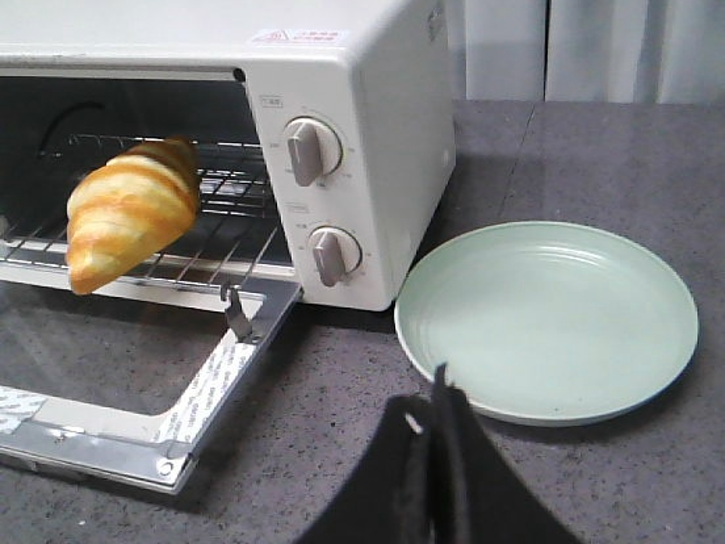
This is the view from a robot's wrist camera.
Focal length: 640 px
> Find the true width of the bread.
About 6.5 cm
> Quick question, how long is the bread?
About 10.7 cm
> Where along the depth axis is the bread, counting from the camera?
About 41.5 cm
